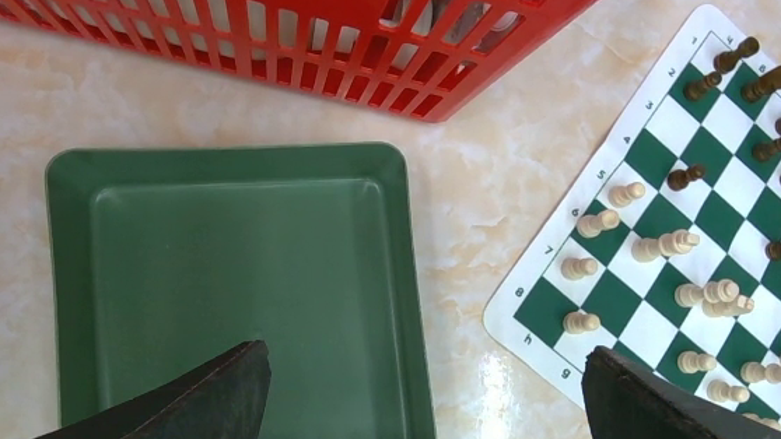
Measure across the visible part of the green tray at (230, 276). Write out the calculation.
True span: about 18.6 cm
Edges: (56, 344), (422, 322)
Apparent span = sqrt((422 - 56)^2 + (344 - 322)^2) = 367 px
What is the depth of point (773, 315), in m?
0.427
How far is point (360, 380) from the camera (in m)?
0.348
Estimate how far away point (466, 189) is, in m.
0.379
